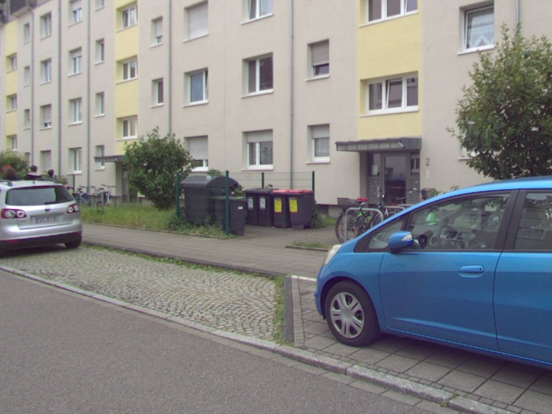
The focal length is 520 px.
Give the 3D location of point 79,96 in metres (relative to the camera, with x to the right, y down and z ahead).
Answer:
(-10.75, -6.00, 30.14)

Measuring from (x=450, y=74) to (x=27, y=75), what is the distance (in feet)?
104

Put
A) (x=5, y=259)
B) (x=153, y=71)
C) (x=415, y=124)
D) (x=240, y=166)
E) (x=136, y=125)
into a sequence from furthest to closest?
1. (x=136, y=125)
2. (x=153, y=71)
3. (x=240, y=166)
4. (x=415, y=124)
5. (x=5, y=259)

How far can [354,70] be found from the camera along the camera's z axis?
1572 cm

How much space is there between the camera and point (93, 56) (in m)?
28.8

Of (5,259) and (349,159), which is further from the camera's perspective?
(349,159)

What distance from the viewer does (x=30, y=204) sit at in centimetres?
1180

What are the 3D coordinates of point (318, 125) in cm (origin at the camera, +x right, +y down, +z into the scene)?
(143, -262, 1699)

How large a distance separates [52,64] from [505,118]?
30.7 meters

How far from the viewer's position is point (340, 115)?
16268 mm

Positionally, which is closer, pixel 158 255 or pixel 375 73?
pixel 158 255

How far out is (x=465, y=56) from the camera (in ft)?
42.6

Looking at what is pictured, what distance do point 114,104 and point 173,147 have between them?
9.90 metres

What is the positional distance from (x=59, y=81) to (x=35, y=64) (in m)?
4.10

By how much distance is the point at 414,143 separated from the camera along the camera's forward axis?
1392 cm

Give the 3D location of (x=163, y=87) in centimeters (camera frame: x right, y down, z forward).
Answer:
(-495, -524, 2386)

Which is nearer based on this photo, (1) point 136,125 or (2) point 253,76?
(2) point 253,76

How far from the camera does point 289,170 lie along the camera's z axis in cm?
1809

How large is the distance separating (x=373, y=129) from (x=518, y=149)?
6768 mm

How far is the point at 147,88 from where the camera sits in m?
24.9

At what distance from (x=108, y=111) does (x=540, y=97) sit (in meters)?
23.7

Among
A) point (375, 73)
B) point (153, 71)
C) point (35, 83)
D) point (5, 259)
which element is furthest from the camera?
point (35, 83)

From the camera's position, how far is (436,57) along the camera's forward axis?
13.6 metres
